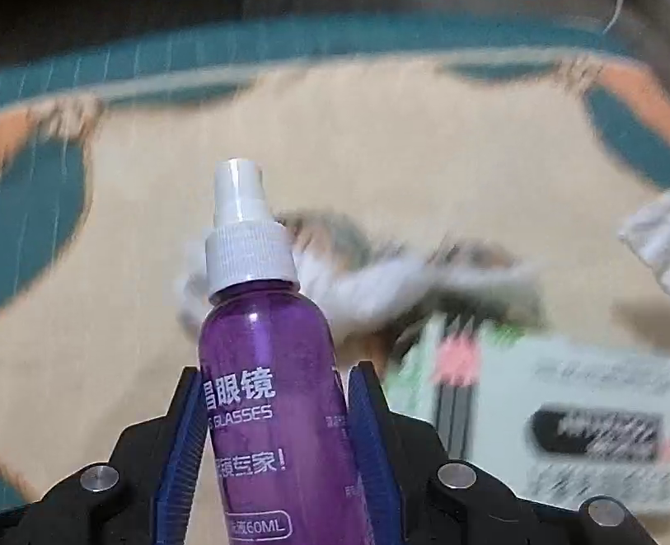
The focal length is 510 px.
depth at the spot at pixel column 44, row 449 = 16.7 centimeters
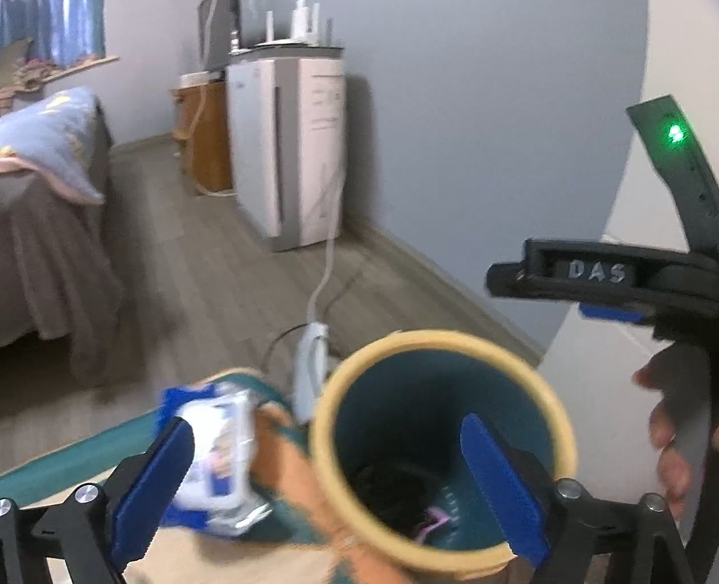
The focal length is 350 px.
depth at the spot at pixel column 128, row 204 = 133.1 centimeters
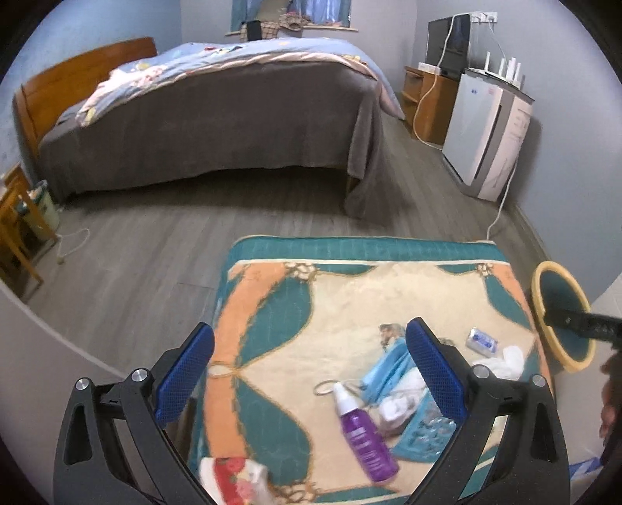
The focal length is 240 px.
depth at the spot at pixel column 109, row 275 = 59.6 centimeters
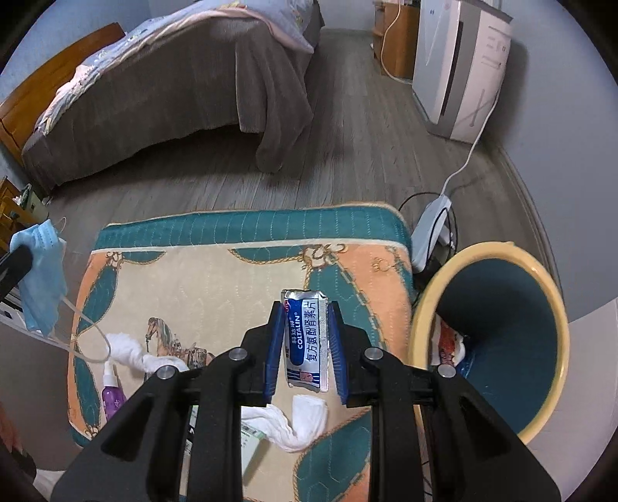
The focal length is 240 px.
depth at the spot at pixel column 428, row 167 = 65.1 centimeters
